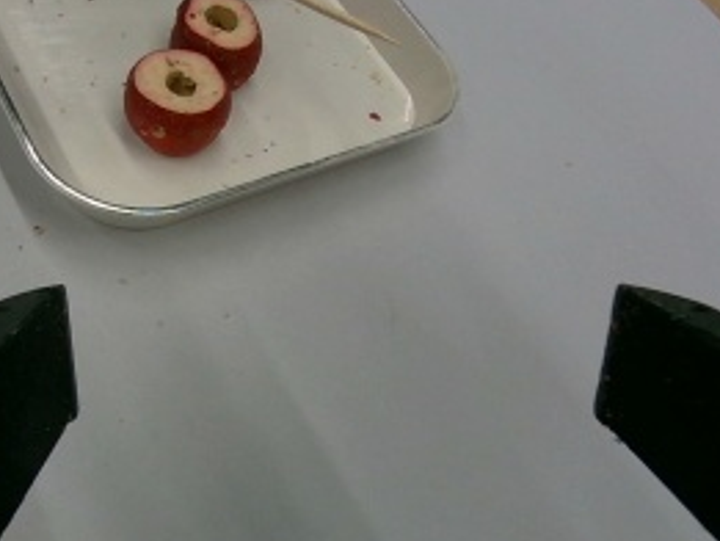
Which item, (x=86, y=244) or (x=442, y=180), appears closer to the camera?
(x=86, y=244)

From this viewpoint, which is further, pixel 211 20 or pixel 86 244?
pixel 211 20

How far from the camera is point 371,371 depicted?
174 millimetres

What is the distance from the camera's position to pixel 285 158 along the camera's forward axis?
193 mm

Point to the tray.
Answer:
[97,200]

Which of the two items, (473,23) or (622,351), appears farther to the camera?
(473,23)

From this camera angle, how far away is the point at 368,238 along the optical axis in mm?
196

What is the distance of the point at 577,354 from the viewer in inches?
8.21

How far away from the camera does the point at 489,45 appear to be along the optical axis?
0.901ft

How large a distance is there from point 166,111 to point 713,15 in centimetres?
35.3

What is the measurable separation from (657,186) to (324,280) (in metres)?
0.169

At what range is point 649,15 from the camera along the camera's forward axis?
1.138ft

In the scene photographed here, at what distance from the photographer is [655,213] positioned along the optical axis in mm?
263

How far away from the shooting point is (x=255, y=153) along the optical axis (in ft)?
0.622

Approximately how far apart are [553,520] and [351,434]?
0.206ft

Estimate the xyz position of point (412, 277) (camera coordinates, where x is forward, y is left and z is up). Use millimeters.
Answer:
(196, -16, -2)

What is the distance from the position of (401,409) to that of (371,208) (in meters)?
0.068

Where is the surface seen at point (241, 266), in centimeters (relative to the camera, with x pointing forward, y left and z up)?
(17.2, 3.5, 0.1)
